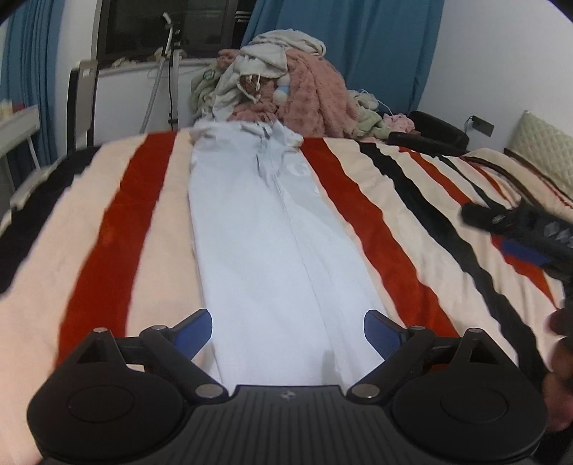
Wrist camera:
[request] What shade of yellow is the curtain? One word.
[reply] Blue
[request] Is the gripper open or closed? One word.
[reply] Open
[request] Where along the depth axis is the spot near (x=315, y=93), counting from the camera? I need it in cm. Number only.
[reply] 108.8
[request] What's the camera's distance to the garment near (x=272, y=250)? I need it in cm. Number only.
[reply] 35.1
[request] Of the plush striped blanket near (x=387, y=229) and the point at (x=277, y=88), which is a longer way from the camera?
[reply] point at (x=277, y=88)
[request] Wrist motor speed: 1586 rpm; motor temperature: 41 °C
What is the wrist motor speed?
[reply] The wrist motor speed is 1586 rpm.
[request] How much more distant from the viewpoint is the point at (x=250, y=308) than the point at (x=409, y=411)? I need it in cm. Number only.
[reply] 22.7
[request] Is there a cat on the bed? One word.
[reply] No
